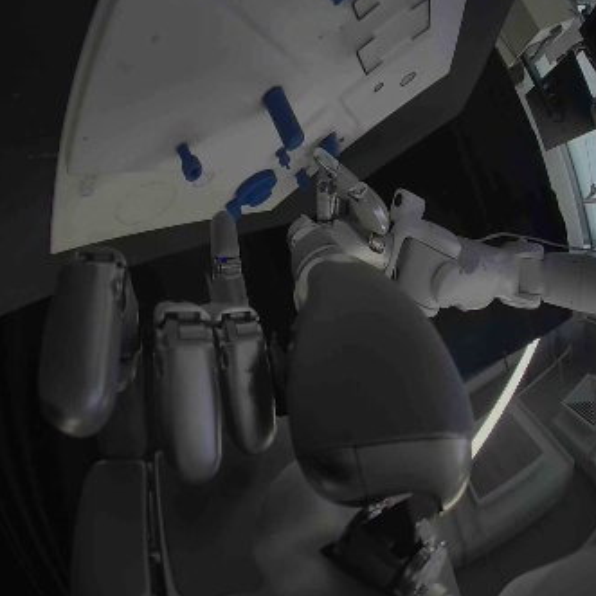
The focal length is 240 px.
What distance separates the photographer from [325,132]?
0.892 feet

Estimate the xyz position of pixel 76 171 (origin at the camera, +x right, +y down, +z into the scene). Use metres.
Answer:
(-0.129, -0.058, 0.096)

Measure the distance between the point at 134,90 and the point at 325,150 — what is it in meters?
0.246

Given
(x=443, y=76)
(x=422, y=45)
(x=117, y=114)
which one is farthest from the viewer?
(x=443, y=76)

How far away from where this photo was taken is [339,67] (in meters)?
0.177

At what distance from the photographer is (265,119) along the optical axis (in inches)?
7.02

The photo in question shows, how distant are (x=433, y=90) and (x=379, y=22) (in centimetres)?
30.1

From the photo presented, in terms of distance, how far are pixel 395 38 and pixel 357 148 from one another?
11.64 inches

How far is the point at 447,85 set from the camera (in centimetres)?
32.7

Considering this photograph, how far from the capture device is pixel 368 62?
0.502 feet

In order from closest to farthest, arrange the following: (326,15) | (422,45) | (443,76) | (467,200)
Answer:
(326,15)
(422,45)
(443,76)
(467,200)

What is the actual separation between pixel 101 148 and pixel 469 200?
4.927 feet

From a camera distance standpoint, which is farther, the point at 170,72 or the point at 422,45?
the point at 422,45

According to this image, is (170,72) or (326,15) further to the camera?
(326,15)

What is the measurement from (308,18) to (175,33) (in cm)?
9.1

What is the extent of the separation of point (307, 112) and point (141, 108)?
0.174 meters

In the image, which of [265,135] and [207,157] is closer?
[207,157]

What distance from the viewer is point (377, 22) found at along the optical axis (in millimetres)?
121

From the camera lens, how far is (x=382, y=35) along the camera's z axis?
13.2 cm

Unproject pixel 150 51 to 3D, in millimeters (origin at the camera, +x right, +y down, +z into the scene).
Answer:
(-65, -89, 73)

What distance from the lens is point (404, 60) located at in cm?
19.1

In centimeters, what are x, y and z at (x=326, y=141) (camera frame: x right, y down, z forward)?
(4.0, -16.2, 28.6)

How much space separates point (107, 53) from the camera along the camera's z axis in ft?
0.192
